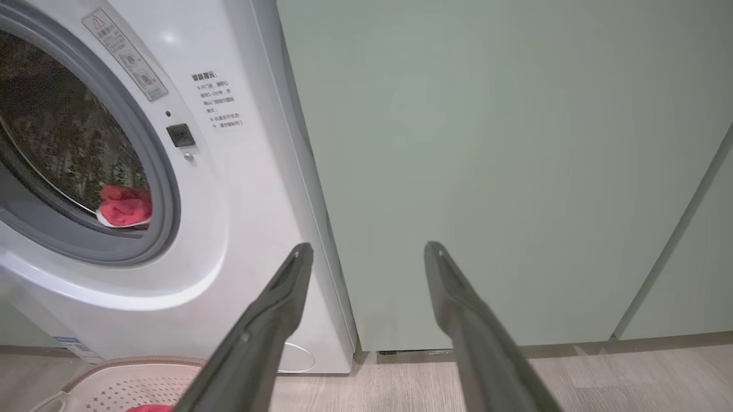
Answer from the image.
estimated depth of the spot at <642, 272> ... 0.37 m
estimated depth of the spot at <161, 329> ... 0.49 m
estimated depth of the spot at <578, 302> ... 0.41 m
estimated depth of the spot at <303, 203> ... 0.33 m
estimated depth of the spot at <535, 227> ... 0.34 m
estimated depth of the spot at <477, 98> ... 0.26 m
